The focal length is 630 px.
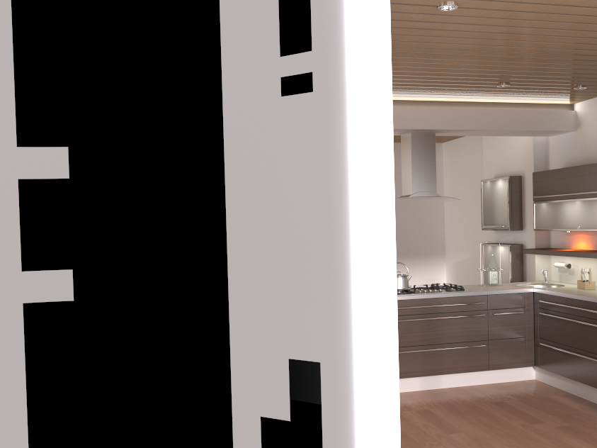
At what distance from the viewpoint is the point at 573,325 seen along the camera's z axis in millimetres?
5415

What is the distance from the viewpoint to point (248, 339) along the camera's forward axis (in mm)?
1975

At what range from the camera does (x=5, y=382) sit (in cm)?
182

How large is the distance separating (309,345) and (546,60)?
339 cm

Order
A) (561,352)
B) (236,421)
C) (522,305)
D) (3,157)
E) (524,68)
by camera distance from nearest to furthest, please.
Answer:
1. (3,157)
2. (236,421)
3. (524,68)
4. (561,352)
5. (522,305)

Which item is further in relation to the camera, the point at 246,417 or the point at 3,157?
the point at 246,417

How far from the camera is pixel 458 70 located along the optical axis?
4.72m

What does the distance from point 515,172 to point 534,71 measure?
2.35m

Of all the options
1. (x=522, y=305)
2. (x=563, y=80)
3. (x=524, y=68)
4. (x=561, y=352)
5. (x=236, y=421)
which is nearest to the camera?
(x=236, y=421)

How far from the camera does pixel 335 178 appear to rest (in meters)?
2.04

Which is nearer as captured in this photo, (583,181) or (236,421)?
(236,421)

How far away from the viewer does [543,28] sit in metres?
3.72

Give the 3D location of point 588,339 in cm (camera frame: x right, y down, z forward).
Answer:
(244, 98, 523)

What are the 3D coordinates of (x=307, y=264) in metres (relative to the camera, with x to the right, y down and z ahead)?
(0.03, 0.13, 2.02)

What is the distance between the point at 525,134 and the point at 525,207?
873 mm

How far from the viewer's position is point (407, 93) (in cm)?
553

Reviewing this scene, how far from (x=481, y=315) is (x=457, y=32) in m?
2.96

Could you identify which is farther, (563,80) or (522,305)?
(522,305)

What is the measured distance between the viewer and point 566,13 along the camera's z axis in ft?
11.3

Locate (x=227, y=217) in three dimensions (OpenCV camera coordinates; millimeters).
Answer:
(-220, -19, 1963)

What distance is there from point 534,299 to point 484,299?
1.74ft

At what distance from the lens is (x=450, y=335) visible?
5.79 meters

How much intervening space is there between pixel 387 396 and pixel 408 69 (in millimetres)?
3107
